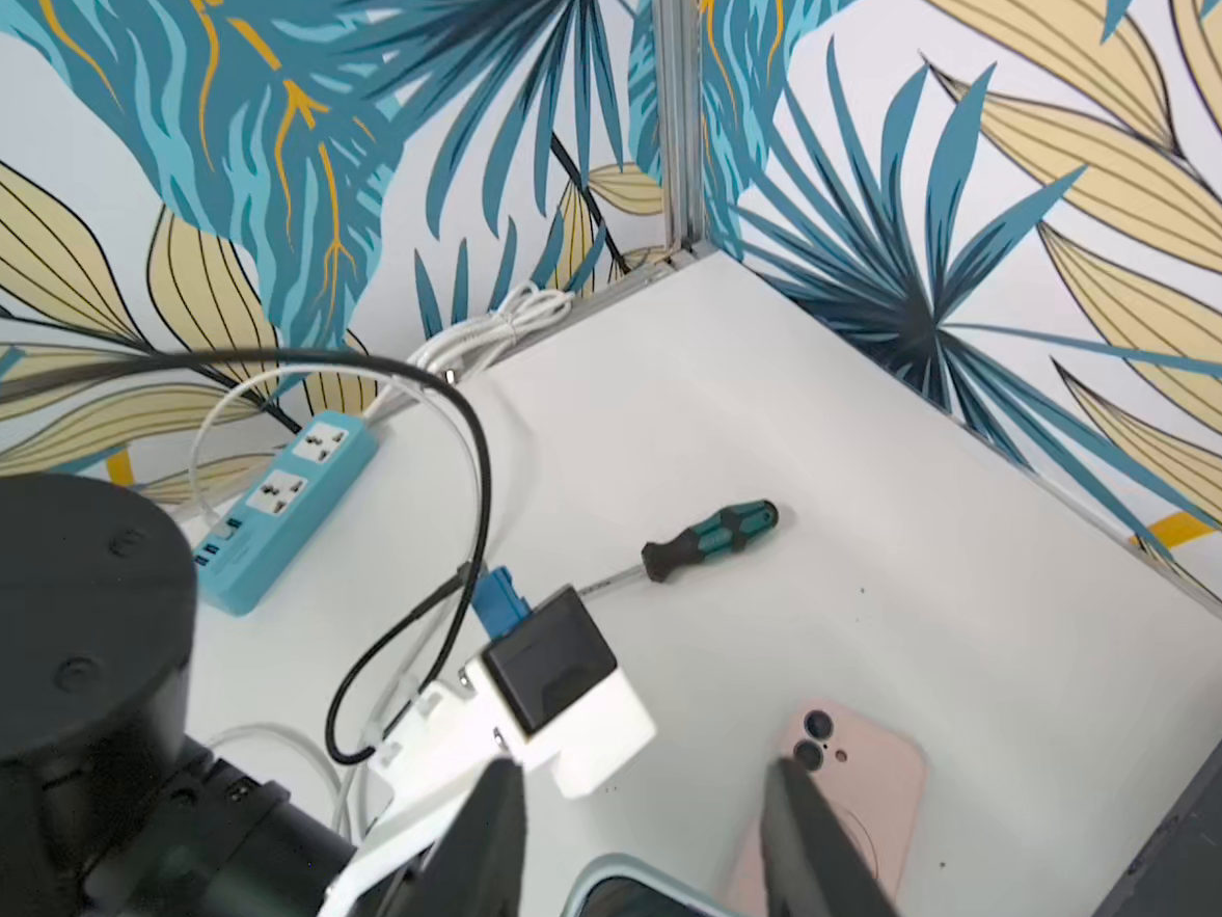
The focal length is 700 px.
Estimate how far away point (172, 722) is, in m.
0.14
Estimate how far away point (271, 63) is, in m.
0.50
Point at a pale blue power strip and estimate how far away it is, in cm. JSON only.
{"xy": [293, 497], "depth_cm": 53.3}
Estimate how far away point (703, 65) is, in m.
0.67
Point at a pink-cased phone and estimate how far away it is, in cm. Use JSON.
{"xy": [867, 765], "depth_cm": 39.7}
